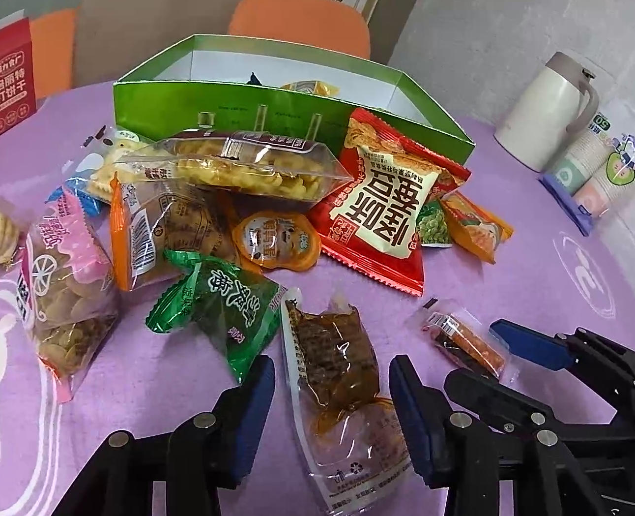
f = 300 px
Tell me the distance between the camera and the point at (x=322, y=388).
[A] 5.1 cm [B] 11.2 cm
B
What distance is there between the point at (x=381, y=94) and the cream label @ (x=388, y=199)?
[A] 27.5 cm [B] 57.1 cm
A
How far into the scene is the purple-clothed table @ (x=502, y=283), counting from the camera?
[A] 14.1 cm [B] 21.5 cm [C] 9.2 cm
B
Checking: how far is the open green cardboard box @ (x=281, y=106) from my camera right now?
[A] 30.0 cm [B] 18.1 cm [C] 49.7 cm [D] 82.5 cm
B
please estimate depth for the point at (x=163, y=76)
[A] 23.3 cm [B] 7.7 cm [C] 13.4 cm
A
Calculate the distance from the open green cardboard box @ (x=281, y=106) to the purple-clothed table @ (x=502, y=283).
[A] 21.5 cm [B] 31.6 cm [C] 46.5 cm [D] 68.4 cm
A
